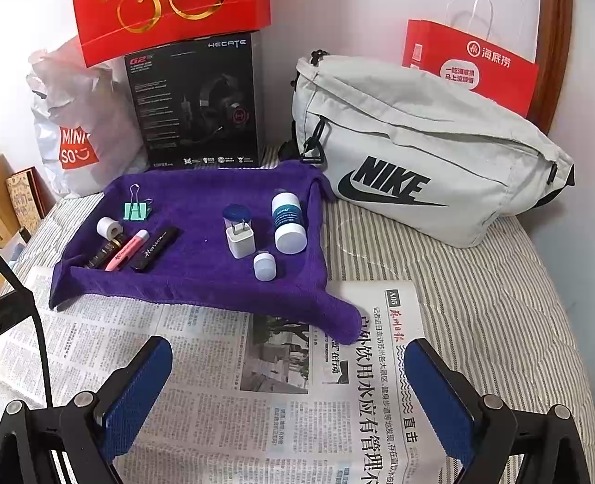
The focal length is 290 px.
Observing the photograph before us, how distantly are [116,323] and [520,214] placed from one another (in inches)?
26.06

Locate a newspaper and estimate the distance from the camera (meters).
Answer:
(283,407), 0.211 meters

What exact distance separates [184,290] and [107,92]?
37.0 centimetres

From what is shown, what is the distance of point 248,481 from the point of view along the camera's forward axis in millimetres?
160

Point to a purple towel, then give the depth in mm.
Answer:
(190, 282), 260 mm

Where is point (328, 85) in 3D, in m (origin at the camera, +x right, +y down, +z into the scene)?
(0.039, -0.196, 0.318)

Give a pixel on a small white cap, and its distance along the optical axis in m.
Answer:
[265, 266], 0.292 m

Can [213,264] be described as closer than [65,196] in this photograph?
Yes

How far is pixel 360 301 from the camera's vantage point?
28.5 centimetres

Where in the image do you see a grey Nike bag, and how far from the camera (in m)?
(422, 148), 0.305 m

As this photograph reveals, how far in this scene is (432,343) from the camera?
0.827 feet

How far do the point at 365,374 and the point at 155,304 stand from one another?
231 mm

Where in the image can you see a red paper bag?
(473,65)

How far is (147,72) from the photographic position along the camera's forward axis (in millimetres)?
343

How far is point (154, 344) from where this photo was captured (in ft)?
0.293

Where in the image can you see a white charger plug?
(240, 241)

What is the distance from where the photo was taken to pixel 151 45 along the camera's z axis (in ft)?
1.014

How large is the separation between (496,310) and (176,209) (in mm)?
456

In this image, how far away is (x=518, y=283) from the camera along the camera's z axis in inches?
12.06

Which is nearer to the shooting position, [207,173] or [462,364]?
[462,364]

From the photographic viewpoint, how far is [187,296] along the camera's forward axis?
271mm

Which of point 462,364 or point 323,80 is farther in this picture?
point 323,80

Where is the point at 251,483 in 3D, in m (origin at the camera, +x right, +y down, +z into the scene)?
(-0.034, 0.186, 0.159)
